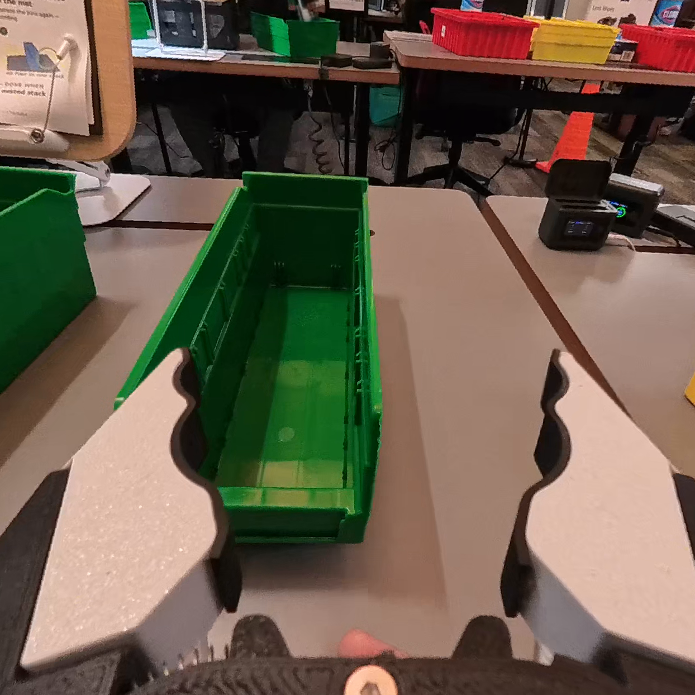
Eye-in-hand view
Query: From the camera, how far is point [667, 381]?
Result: Its depth is about 36.3 centimetres.
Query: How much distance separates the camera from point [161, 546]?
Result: It's about 7.0 centimetres away.
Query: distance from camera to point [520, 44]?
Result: Point [520, 44] sits about 157.8 centimetres away.
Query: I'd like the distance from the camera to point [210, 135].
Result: It's 198.1 centimetres away.
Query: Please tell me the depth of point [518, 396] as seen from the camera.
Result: 33.8 centimetres from the camera.
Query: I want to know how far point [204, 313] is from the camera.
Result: Around 26.7 centimetres.
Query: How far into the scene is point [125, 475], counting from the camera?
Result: The camera is 8.3 centimetres from point [125, 475].
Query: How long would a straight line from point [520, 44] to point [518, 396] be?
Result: They're about 168.9 centimetres apart.
